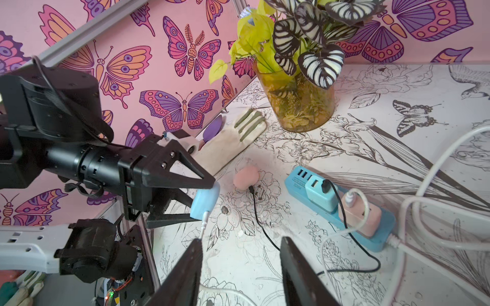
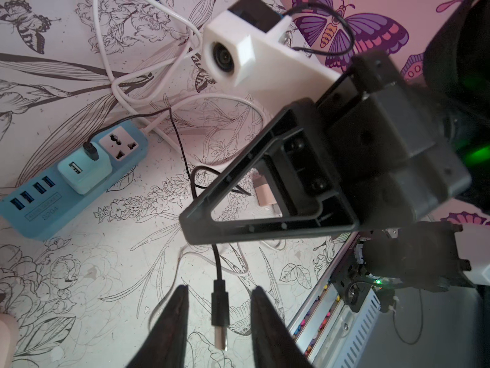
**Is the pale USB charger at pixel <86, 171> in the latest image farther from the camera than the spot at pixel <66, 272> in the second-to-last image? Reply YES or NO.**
NO.

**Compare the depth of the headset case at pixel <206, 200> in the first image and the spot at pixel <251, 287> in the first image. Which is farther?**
spot at pixel <251, 287> in the first image

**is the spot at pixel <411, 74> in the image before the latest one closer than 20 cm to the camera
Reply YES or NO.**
NO.

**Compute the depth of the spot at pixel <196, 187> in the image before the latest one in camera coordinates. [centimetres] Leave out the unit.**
20.8

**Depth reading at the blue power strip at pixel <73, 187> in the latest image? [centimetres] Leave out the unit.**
17.7

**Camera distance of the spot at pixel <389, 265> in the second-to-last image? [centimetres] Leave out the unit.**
22.1

